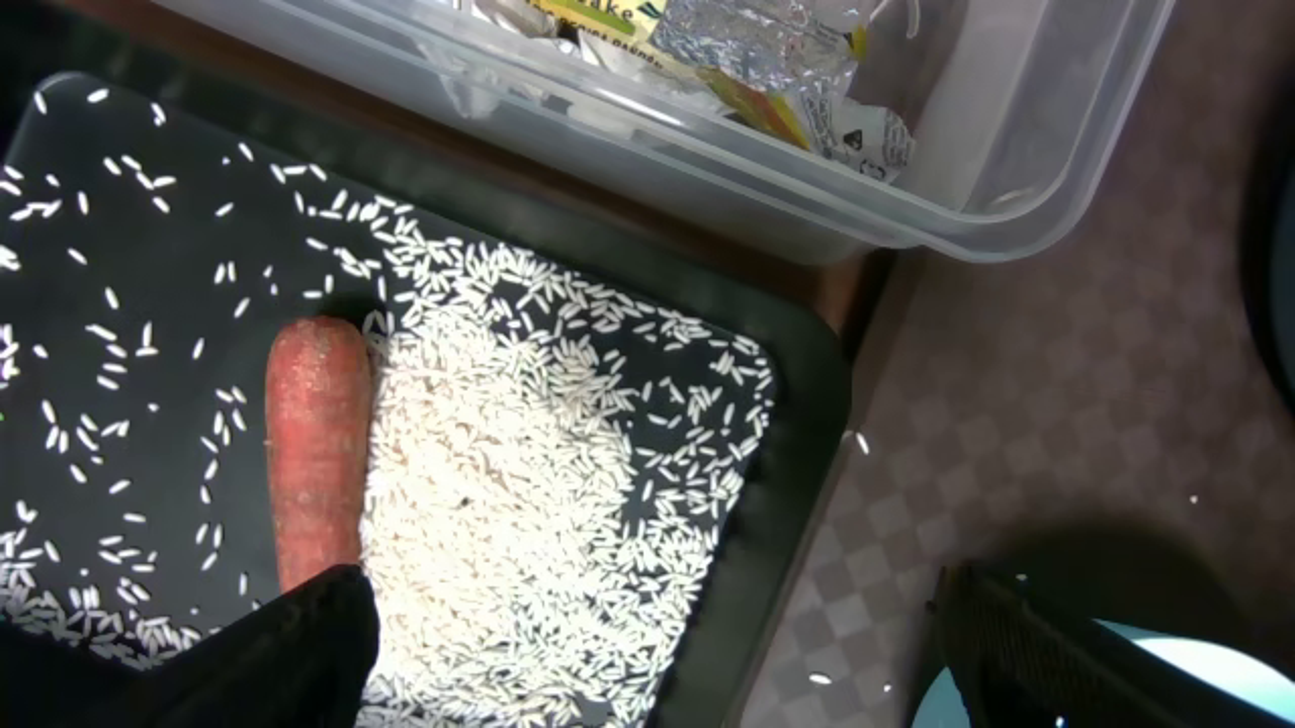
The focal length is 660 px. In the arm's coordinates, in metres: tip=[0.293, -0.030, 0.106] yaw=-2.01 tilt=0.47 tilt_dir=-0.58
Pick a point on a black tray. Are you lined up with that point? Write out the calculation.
Black tray: at (51, 43)
Where the gripper would land: (622, 476)
Offset right in the picture ≈ -0.173 m
Offset up in the picture ≈ 0.130 m
Picture right, in the arm's axes = (cos(yaw), sin(yaw)) = (cos(-2.01), sin(-2.01)) = (-0.425, -0.905)
Picture up, in the arm's axes = (-sin(yaw), cos(yaw)) = (0.905, -0.425)
Move = offset right · picture right + offset up · picture up = -0.173 · (-0.425, -0.905) + 0.130 · (0.905, -0.425) = (0.191, 0.101) m
New position = tip + move = (0.293, -0.030) + (0.191, 0.101) = (0.484, 0.071) m
Length of the move = √(0.191² + 0.101²) = 0.216 m
Lined up (within 0.02 m)? 0.216 ≥ 0.02, so no
